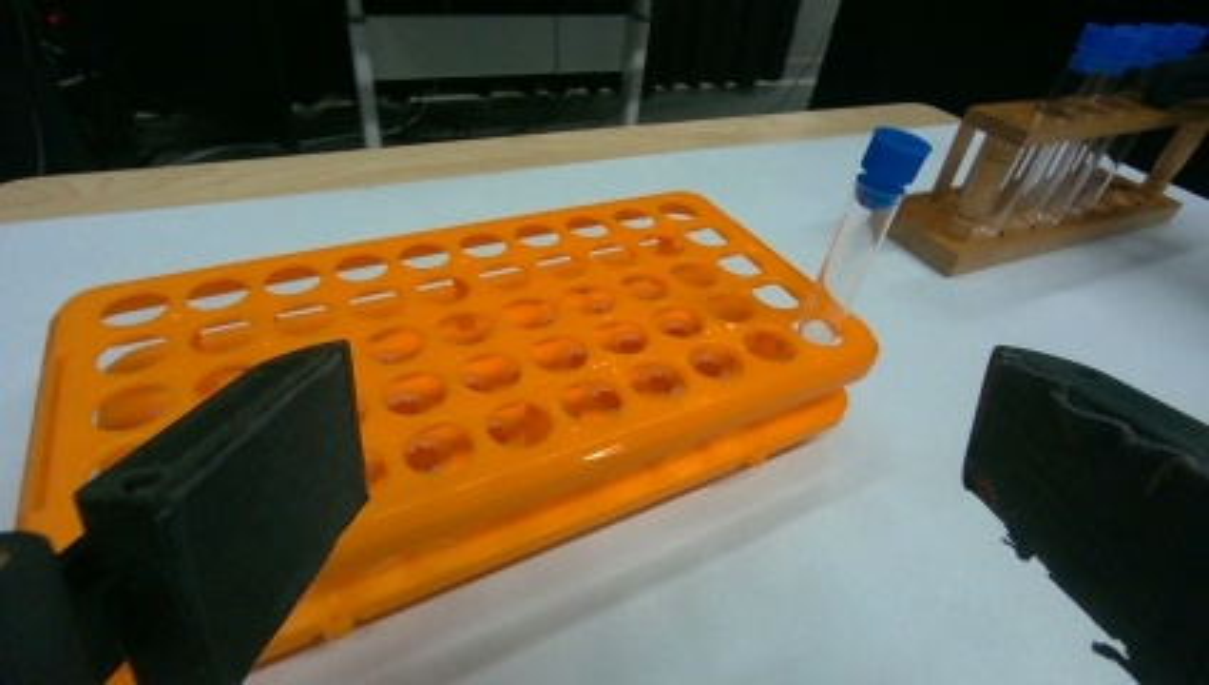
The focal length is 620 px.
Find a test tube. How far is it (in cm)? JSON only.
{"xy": [896, 152], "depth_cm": 16.9}
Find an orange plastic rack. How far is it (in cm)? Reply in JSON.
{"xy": [588, 372], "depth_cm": 18.7}
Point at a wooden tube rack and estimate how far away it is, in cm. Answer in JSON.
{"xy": [933, 229], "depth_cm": 36.1}
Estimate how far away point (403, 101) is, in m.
2.03
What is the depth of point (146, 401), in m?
0.16
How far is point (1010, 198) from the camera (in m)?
0.35
